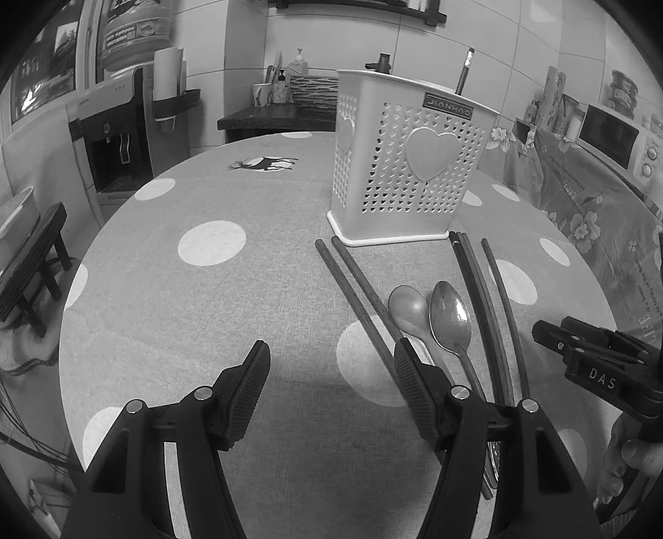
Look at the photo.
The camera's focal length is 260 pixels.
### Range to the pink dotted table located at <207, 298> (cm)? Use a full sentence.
From the viewpoint of this photo, the pink dotted table located at <207, 298> is 17.7 cm away.

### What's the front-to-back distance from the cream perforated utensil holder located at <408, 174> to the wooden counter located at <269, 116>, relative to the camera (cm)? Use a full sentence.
Relative to the camera, the wooden counter located at <269, 116> is deeper than the cream perforated utensil holder located at <408, 174> by 49.0 cm.

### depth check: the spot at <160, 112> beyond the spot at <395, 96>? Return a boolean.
True

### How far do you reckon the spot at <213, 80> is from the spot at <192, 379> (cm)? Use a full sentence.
The straight-line distance between the spot at <213, 80> and the spot at <192, 379> is 92.9 cm.

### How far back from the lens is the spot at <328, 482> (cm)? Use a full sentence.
The depth of the spot at <328, 482> is 10.2 cm.

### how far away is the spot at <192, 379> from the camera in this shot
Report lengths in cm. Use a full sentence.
The distance between the camera and the spot at <192, 379> comes out to 13.2 cm.

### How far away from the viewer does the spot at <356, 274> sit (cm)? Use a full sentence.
Looking through the camera, the spot at <356, 274> is about 20.7 cm away.

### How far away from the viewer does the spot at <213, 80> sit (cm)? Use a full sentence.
From the lens, the spot at <213, 80> is about 59.9 cm away.

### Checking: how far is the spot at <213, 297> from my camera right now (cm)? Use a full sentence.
In this image, the depth of the spot at <213, 297> is roughly 17.9 cm.

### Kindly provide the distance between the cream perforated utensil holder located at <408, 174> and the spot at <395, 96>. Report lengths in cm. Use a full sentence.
Between the cream perforated utensil holder located at <408, 174> and the spot at <395, 96>, the distance is 7.0 cm.

